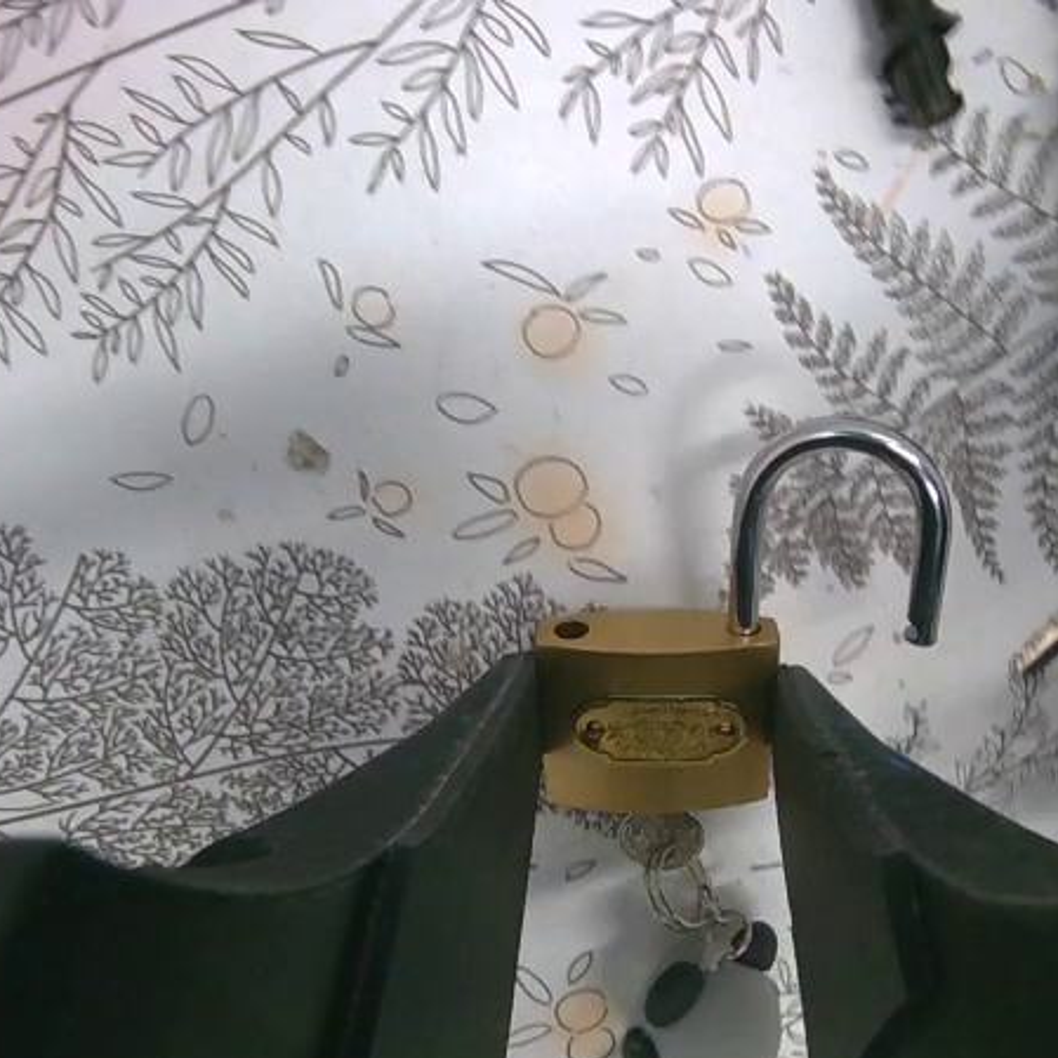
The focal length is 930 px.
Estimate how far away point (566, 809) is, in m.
0.16
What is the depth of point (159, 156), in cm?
12.7
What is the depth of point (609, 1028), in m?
0.17
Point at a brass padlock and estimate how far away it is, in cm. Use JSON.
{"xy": [653, 693], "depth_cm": 13.9}
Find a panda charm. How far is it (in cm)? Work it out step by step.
Pixel: (701, 1049)
Endpoints: (635, 1026), (778, 1026)
Apparent size = 778 - 635 = 143 px
True size ≈ 2.5 cm
Depth = focal length · true size / apparent size = 930 · 2.5 / 143 = 16.3 cm
